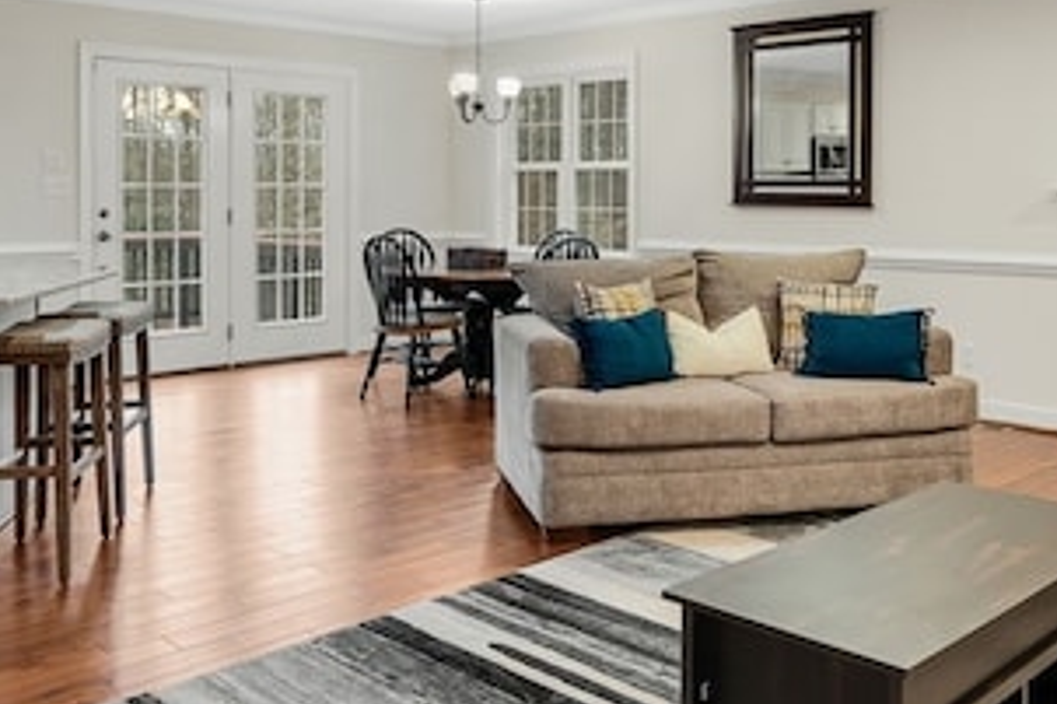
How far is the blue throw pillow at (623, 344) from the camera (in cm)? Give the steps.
Edge pixels: (578, 356), (672, 345)
Actual span ≈ 34.5 cm
Span in pixels = √((672 - 578)² + (356 - 345)²) = 95 px
Focal length ≈ 1130 px
Distance = focal length × actual span / span in pixels = 1130 × 34.5 / 95 = 410.4 cm
